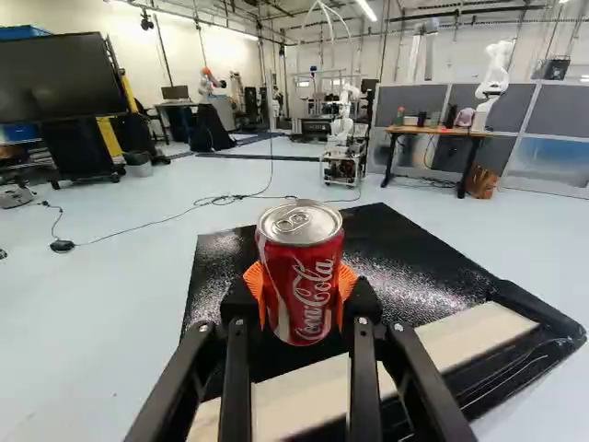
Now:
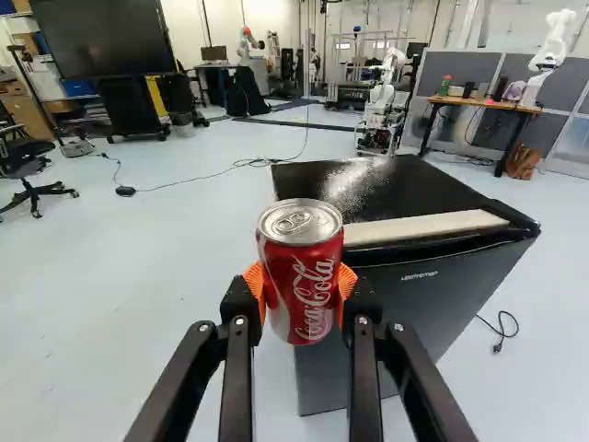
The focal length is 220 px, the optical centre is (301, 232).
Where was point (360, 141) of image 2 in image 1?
[326, 171]
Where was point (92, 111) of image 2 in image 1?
[36, 156]
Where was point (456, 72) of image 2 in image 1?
[409, 103]
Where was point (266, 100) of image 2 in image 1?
[231, 135]
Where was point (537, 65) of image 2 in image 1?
[484, 93]
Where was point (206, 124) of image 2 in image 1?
[167, 162]
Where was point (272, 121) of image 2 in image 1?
[238, 155]
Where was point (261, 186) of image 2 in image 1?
[225, 225]
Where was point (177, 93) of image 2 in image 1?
[133, 132]
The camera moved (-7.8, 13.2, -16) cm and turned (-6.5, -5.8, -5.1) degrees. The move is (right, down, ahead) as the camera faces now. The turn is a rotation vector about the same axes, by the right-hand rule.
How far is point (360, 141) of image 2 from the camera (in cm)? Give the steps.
Match in image 1: (326, 171)
Lens distortion: small
Without the rotation = (326, 171) rotated by (6.5, 5.8, 5.1) degrees = (357, 145)
Shift in y = 145 − 141 = 4 px, too small to triangulate
Depth by eye ≈ 304.1 cm
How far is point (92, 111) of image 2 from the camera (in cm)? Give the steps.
Match in image 1: (36, 156)
Lens distortion: too large to triangulate
Depth by eye ≈ 397.8 cm
